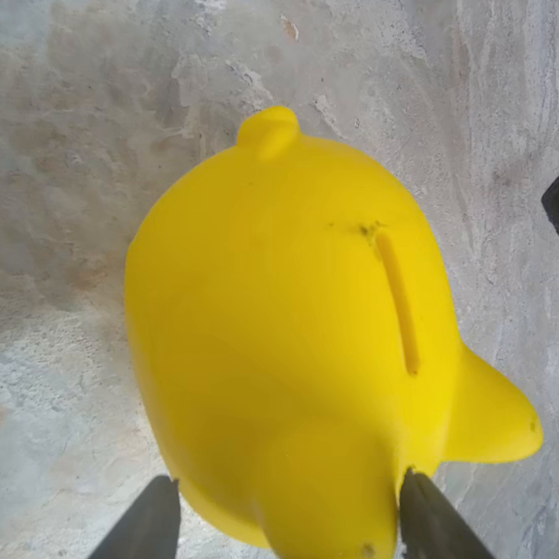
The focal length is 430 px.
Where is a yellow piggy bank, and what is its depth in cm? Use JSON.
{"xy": [313, 381], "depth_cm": 9.1}
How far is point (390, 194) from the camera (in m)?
0.113
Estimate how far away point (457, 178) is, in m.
0.260
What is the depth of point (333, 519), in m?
0.080
